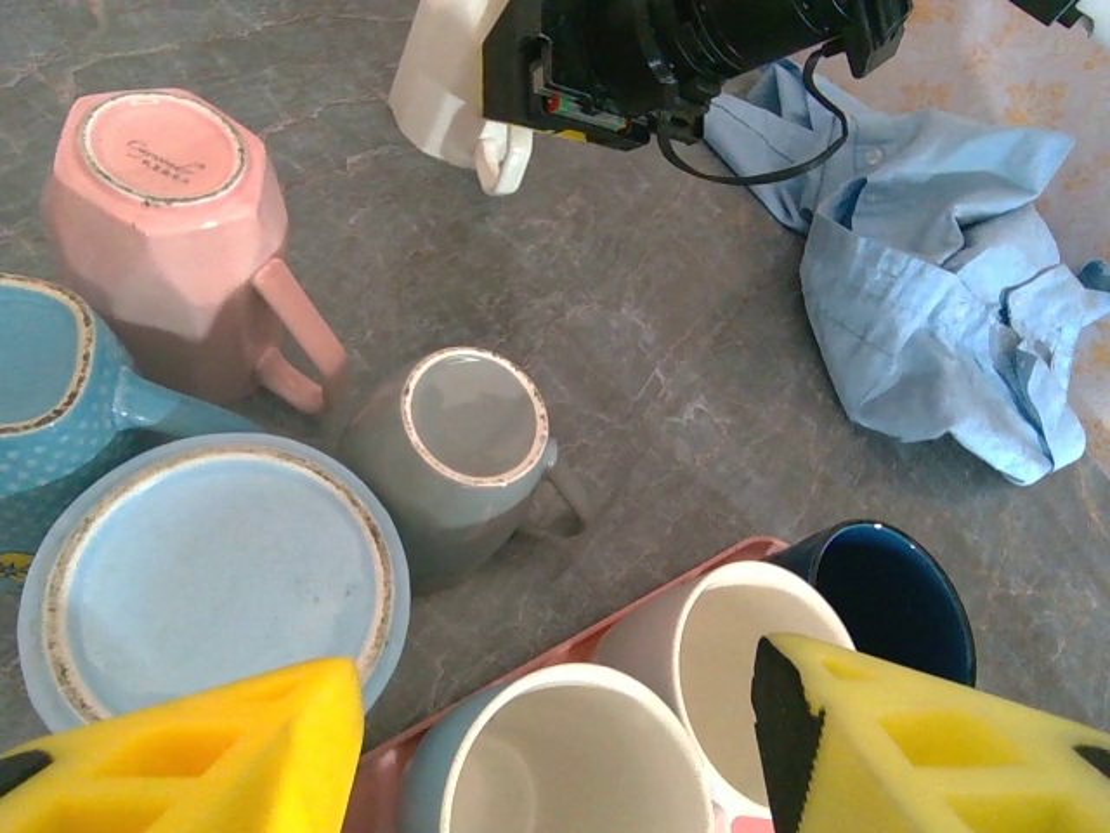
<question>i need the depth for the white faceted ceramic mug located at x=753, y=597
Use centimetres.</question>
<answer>Roughly 25.3 centimetres.</answer>
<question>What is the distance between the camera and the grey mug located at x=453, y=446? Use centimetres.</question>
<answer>Roughly 22.2 centimetres.</answer>
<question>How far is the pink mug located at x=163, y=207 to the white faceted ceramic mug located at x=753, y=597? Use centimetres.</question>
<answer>Roughly 23.9 centimetres.</answer>
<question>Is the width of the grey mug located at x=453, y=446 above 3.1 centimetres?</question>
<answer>Yes.</answer>
